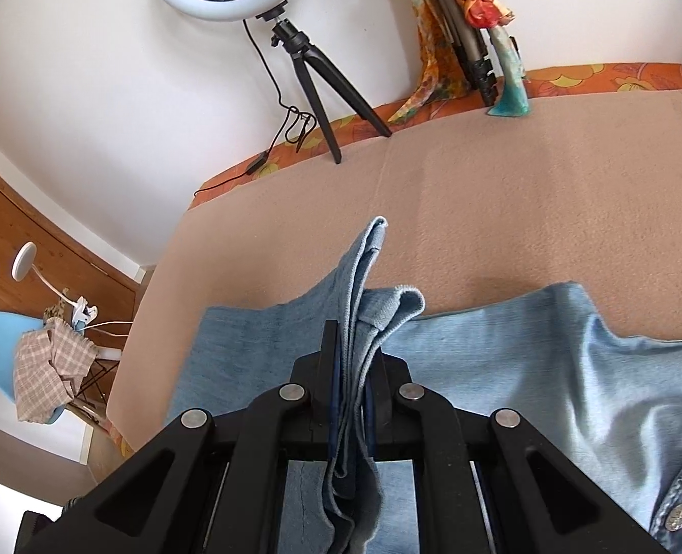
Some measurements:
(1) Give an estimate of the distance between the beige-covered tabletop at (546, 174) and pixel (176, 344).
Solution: Estimated: 522 millimeters.
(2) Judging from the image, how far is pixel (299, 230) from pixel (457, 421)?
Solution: About 342 millimeters, straight-line.
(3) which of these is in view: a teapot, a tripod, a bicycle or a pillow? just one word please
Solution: tripod
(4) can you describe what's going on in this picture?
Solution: a black two-fingered gripper is pinching a fold of blue denim that's lying on a flat, beige-covered surface. behind it there's a small black tripod and some orange patterned fabric against a white wall. off to the left you can see a blue chair with a checkered cloth draped over it.
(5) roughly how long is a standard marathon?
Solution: a marathon is about 42.2 kilometres, or 26.2 miles.
